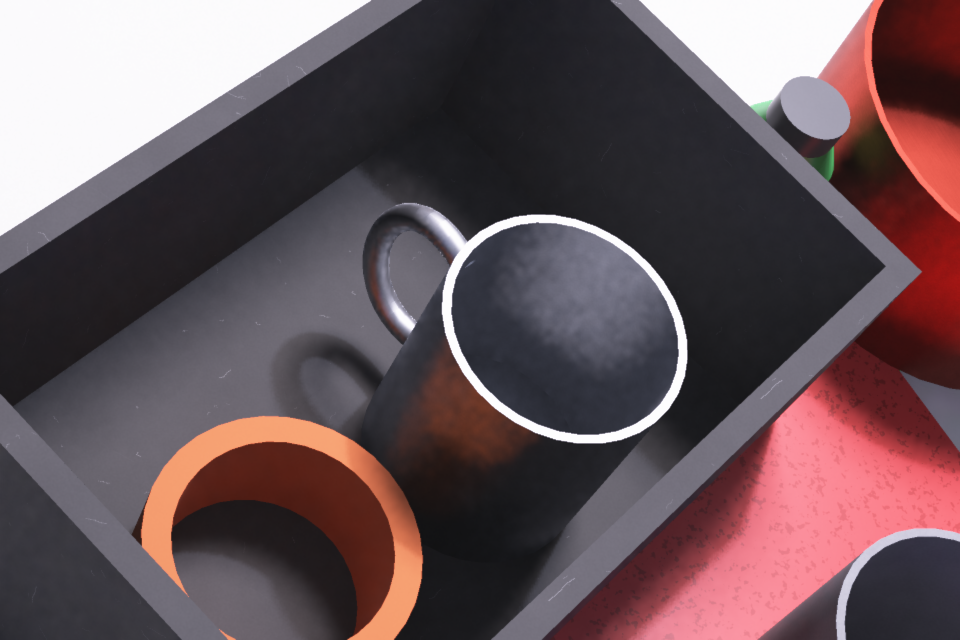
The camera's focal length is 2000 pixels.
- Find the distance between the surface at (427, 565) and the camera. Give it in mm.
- 729 millimeters
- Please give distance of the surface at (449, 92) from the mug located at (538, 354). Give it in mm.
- 128 millimeters
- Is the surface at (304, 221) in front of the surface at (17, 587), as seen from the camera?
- no
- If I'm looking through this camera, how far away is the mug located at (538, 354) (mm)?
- 765 millimeters
